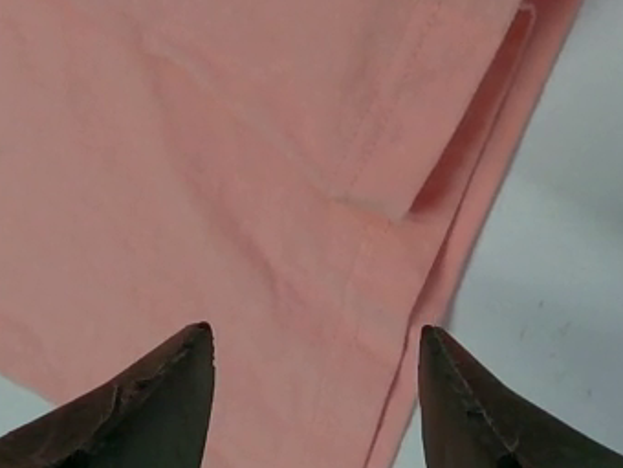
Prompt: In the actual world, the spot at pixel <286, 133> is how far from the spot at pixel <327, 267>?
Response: 1.9 inches.

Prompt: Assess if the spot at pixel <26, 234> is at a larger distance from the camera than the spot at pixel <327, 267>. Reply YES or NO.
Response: YES.

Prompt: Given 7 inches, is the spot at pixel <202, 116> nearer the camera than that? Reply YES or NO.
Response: NO.

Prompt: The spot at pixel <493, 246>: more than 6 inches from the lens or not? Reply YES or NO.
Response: YES.

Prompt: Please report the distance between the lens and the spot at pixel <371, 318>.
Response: 9.8 inches.

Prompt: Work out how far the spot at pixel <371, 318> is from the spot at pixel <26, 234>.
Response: 6.0 inches.

